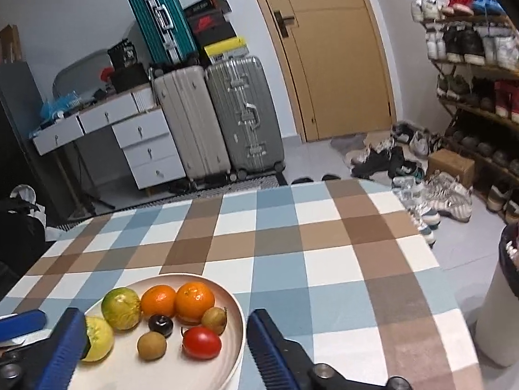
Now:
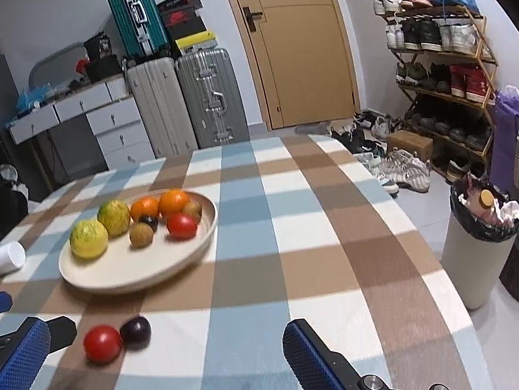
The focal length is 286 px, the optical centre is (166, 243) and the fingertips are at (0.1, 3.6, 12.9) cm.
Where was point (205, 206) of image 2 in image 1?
[231, 310]
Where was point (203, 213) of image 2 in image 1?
[228, 320]
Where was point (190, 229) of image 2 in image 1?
[210, 347]
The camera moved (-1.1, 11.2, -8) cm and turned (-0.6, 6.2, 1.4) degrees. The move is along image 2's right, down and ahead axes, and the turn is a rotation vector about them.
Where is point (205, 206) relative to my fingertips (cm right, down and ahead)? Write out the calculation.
In image 1: (231, 310)
Lens distortion: small
Without the rotation = (231, 310) rotated by (0.6, -6.2, -1.4) degrees = (201, 304)
Parallax in y = 304 − 206 = 98 px
Pixels from centre = 304 − 243 = 61 px
Depth = (focal length × move down − pixels from centre × move ahead) ÷ parallax = (286 × 11.2 − 61 × (-8)) ÷ 98 = (3203.2 − (-488)) ÷ 98 = 3691.2 ÷ 98 = 37.7 cm
Right of the camera ≈ 5.3 cm
Down from the camera ≈ -4.9 cm
From the fingertips = (right, down, depth) − fingertips = (5.3, -4.9, 37.7) − (0.1, 3.6, 12.9) = (5.2, -8.5, 24.8) cm
If I closed now, would that point be between the fingertips? no
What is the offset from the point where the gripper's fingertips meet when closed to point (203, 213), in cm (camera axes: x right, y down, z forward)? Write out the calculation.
In image 1: (228, 320)
Lens distortion: small
Without the rotation = (228, 320) rotated by (0.6, -6.2, -1.4) degrees = (198, 314)
Parallax in y = 314 − 213 = 101 px
Pixels from centre = 314 − 243 = 71 px
Depth = (focal length × move down − pixels from centre × move ahead) ÷ parallax = (286 × 11.2 − 71 × (-8)) ÷ 101 = (3203.2 − (-568)) ÷ 101 = 3771.2 ÷ 101 = 37.3 cm
Right of the camera = (x − centre x) × depth ÷ focal length = (203 − 166) × 37.3 ÷ 286 = 4.8 cm
Down from the camera = (y − centre y) × depth ÷ focal length = (213 − 243) × 37.3 ÷ 286 = -3.9 cm
From the fingertips = (right, down, depth) − fingertips = (4.8, -3.9, 37.3) − (0.1, 3.6, 12.9) = (4.7, -7.5, 24.4) cm
If I closed now, would that point be between the fingertips? no
